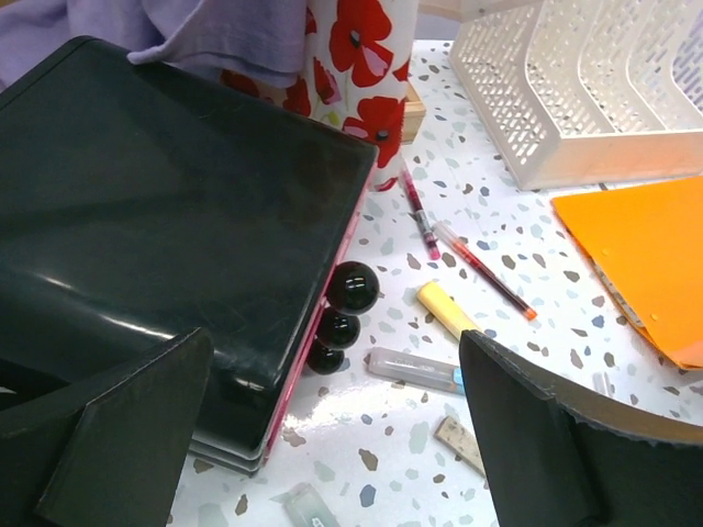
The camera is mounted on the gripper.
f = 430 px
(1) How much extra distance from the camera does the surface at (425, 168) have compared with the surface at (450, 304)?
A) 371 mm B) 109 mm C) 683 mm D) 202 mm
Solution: B) 109 mm
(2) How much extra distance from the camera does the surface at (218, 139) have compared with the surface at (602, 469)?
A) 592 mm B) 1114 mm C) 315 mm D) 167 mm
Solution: D) 167 mm
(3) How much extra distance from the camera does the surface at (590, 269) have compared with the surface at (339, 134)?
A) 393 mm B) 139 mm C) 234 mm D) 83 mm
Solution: C) 234 mm
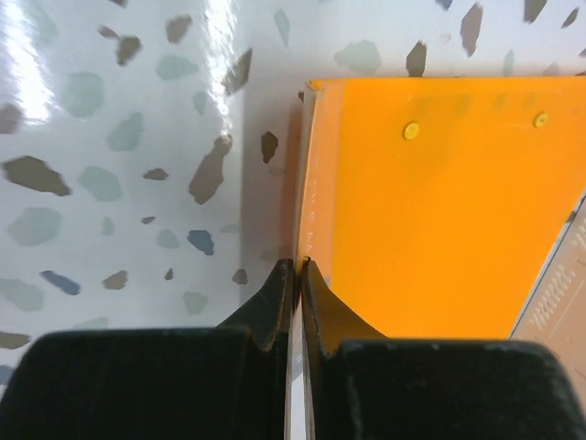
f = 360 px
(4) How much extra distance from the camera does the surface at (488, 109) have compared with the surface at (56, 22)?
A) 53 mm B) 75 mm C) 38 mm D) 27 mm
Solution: B) 75 mm
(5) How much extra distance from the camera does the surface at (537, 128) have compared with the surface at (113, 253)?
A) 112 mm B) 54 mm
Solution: B) 54 mm
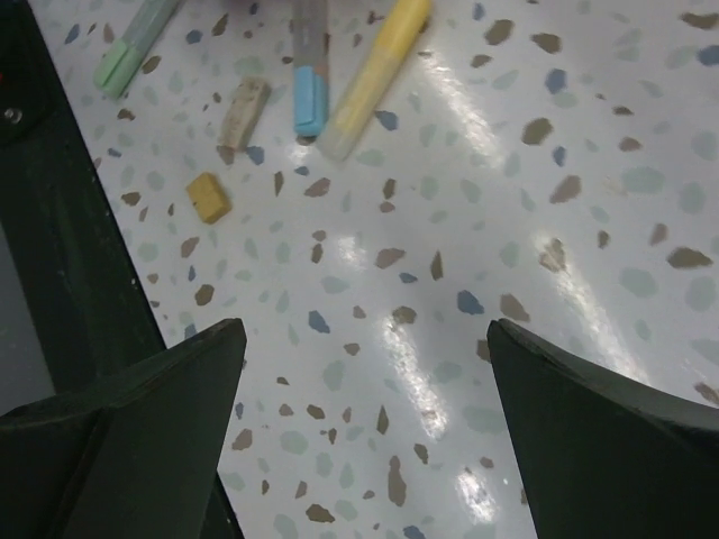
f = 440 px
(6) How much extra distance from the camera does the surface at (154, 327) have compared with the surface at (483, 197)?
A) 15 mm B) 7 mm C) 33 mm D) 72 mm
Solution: D) 72 mm
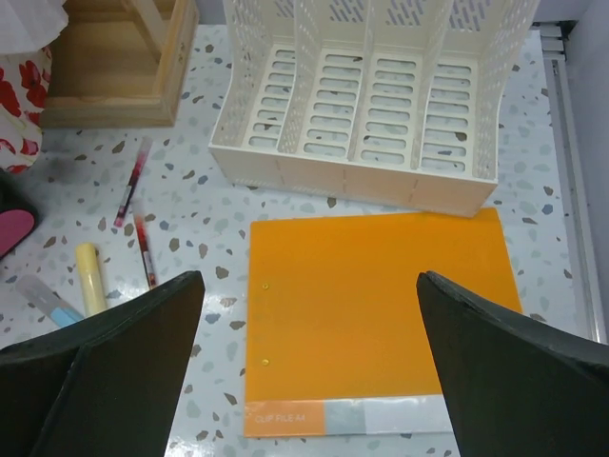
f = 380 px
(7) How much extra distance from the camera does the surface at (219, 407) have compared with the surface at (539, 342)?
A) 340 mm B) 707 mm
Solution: A) 340 mm
